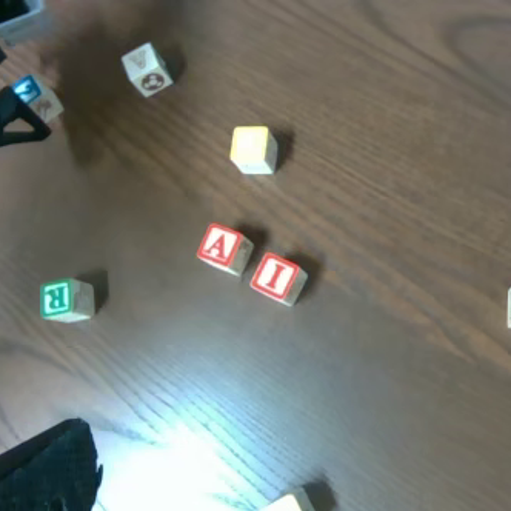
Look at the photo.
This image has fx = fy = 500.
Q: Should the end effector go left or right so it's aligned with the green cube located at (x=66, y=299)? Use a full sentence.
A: Relative to the gripper, the green cube located at (x=66, y=299) is on the left.
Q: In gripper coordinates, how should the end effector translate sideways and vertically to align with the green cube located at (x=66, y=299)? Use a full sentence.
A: The sideways and vertical offset from the gripper's axis to the green cube located at (x=66, y=299) is 222 mm left and 119 mm down.
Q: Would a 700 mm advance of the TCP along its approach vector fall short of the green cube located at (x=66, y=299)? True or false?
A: False.
